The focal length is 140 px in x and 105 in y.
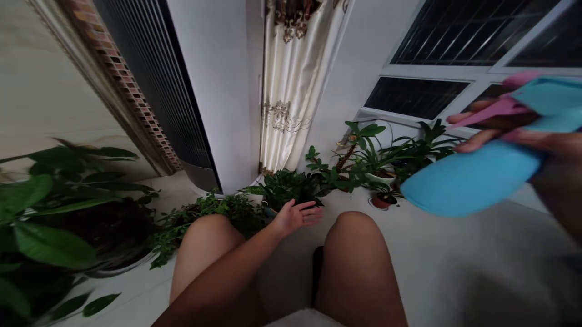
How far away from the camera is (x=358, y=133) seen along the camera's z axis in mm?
609

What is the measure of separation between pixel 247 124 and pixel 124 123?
0.630 meters

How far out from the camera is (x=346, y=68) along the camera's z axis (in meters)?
0.596

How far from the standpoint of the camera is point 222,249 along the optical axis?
27.9 centimetres

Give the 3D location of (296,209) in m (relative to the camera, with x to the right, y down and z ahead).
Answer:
(0.031, 0.164, 0.373)

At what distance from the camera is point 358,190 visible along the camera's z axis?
110.0 centimetres

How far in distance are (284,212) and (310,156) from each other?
2.042ft

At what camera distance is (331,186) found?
0.672 meters

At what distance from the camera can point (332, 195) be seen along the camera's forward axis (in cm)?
107.5

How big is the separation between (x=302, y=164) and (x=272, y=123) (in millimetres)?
412

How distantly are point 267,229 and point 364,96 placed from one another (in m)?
1.033

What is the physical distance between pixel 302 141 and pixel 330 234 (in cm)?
55.2

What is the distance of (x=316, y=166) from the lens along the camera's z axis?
0.826 metres

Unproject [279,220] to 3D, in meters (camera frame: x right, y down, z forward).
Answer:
(-0.012, 0.175, 0.325)

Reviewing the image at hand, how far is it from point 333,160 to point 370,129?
736 millimetres

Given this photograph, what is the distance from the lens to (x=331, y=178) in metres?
0.714

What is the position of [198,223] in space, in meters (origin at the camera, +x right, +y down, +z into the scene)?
(-0.193, 0.184, 0.321)

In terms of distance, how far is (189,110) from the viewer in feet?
1.516
